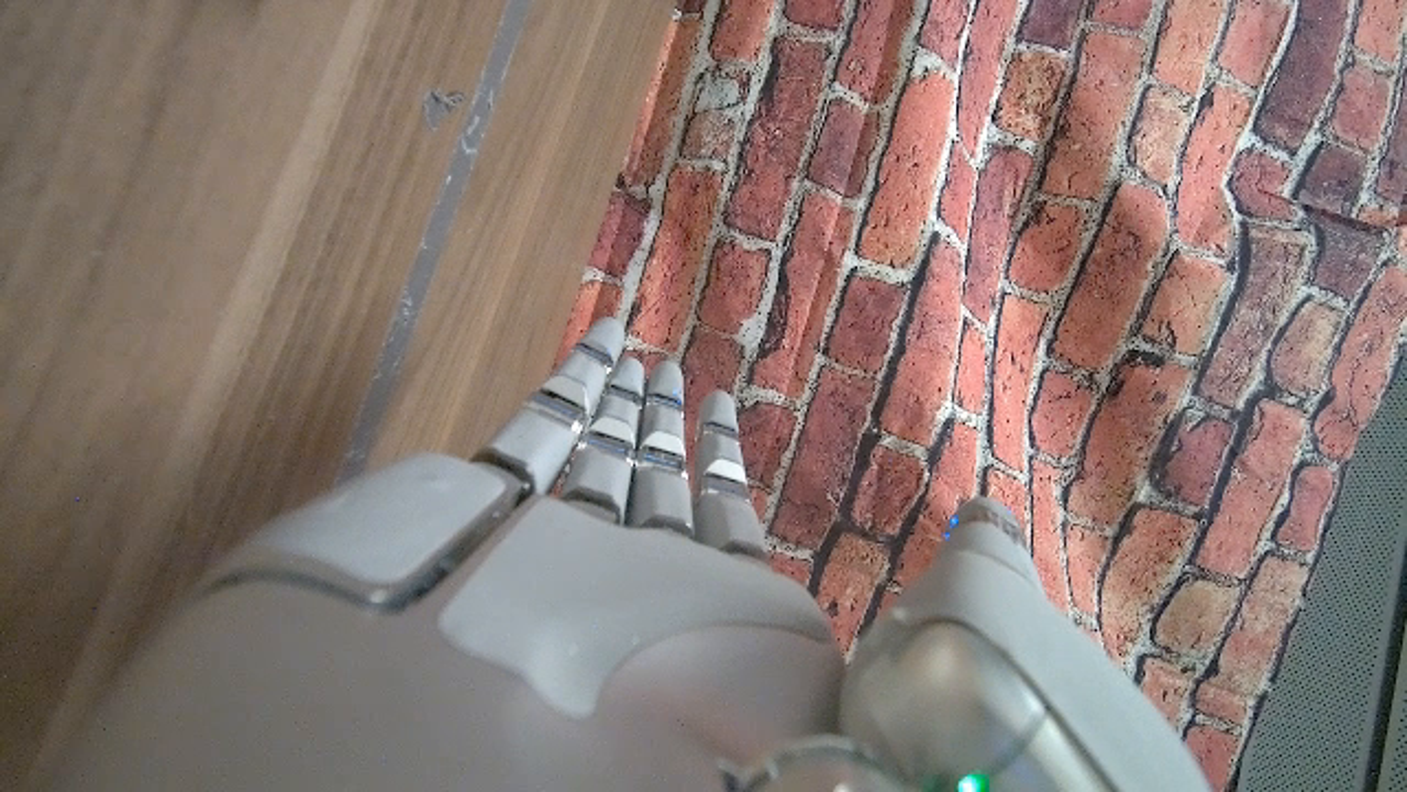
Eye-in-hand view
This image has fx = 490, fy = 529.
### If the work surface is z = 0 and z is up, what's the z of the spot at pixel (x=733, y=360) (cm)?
About 17.2 cm.

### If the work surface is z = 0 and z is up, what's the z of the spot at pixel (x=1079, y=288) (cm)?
About 51.3 cm.

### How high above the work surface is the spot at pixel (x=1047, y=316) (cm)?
About 49.8 cm.

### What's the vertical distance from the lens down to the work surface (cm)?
About 13.5 cm.

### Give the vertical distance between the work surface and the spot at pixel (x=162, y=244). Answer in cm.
About 0.0 cm.

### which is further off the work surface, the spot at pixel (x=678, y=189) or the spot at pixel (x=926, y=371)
The spot at pixel (x=926, y=371).

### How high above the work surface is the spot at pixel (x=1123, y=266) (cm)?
About 53.7 cm.

